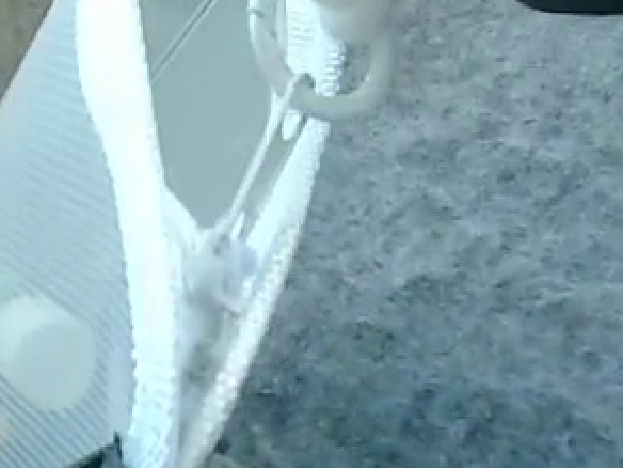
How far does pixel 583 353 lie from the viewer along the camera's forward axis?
228mm

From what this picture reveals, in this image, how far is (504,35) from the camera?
0.296 meters

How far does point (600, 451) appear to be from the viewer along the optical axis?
0.700 feet

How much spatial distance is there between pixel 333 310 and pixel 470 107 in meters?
0.071

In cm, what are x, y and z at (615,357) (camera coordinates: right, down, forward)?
(6.7, 2.8, 22.5)

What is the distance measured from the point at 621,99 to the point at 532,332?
0.071 metres

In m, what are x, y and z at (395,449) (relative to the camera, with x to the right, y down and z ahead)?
(0.020, 0.051, 0.229)

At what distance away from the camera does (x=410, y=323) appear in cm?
24.8

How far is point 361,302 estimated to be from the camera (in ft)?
0.846

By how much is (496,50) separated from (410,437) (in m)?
0.122

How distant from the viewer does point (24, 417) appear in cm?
20.8

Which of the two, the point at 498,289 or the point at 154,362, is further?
the point at 498,289

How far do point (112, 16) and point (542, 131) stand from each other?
162 mm

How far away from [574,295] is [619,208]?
0.085ft

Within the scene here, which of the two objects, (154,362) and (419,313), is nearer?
(154,362)

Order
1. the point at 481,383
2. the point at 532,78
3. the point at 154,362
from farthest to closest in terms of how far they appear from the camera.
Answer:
the point at 532,78, the point at 481,383, the point at 154,362

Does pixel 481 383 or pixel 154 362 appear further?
pixel 481 383

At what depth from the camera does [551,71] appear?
0.924 ft

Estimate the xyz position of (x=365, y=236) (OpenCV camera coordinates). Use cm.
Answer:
(1.5, 0.1, 27.1)

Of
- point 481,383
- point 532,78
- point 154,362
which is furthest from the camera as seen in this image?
point 532,78

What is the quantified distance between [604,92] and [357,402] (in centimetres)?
10.5

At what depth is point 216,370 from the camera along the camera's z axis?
0.419ft

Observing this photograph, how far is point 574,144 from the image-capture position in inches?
10.43
